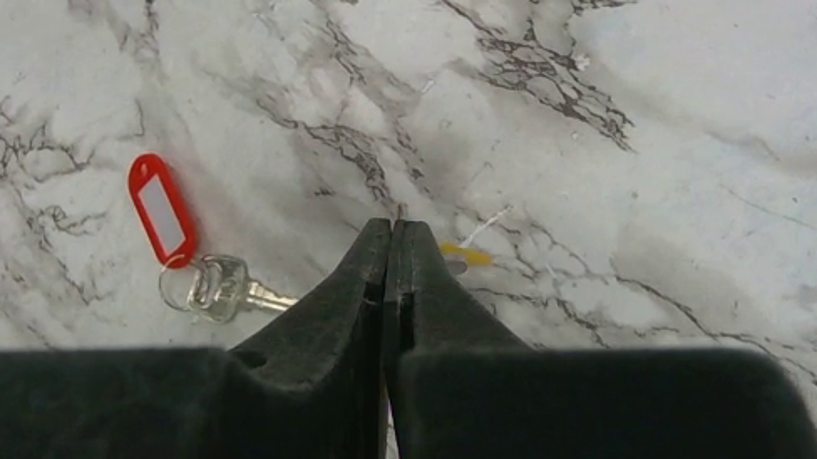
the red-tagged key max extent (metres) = 0.048
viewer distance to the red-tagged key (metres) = 0.259
